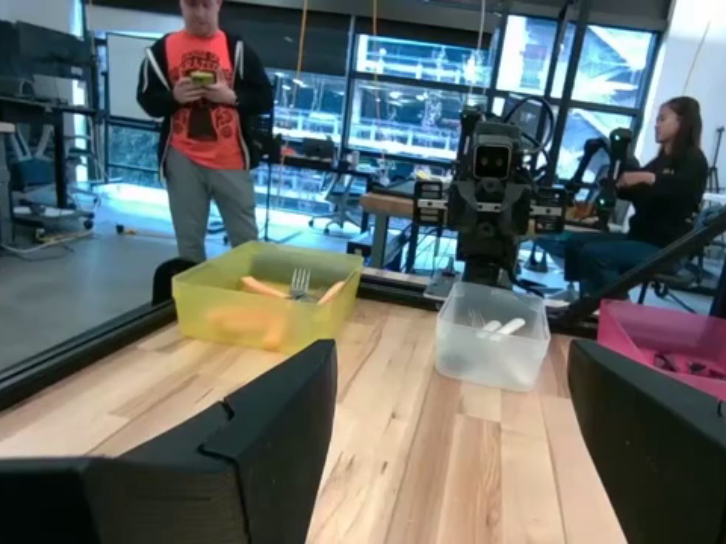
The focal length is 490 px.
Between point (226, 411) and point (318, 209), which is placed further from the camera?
point (318, 209)

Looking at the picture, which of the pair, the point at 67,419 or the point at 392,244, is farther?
the point at 392,244

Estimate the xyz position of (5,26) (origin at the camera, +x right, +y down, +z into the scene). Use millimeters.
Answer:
(-2361, -1632, 3480)

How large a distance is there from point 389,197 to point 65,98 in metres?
2.902

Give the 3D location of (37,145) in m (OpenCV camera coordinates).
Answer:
(-2.507, -0.977, 4.018)

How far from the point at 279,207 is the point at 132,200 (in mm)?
1587

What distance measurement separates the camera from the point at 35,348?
2.248 meters

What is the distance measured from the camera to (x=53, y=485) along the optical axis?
38 millimetres

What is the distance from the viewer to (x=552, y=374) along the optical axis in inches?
22.92

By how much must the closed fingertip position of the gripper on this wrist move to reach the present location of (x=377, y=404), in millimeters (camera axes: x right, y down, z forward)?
(-5, 110, 374)

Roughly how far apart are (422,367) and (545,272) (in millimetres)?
3594

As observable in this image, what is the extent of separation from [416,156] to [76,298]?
2743 millimetres

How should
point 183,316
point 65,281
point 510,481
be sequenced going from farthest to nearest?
point 65,281 > point 183,316 > point 510,481

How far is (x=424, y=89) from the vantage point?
416.2cm

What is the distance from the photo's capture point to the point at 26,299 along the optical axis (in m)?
2.748

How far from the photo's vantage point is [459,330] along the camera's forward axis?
53.4cm

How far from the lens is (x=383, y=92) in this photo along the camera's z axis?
4.243m

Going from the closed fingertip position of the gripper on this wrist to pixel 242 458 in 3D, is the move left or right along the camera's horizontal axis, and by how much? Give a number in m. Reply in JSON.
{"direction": "left", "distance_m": 0.035}

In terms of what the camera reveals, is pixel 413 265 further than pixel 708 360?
Yes

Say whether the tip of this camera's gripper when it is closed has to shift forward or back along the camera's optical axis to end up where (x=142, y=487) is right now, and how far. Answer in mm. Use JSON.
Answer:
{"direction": "back", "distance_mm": 64}

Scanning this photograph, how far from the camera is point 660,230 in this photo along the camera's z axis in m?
2.203

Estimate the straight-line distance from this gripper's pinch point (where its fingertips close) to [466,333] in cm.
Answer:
43.7

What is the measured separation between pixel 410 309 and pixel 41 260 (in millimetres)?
3403

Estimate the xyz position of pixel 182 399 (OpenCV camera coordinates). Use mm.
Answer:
(-162, 116, 458)

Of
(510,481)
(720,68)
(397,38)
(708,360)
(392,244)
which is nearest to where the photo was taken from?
(510,481)

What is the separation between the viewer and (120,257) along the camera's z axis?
359.1 centimetres

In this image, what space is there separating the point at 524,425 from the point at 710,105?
4203 millimetres
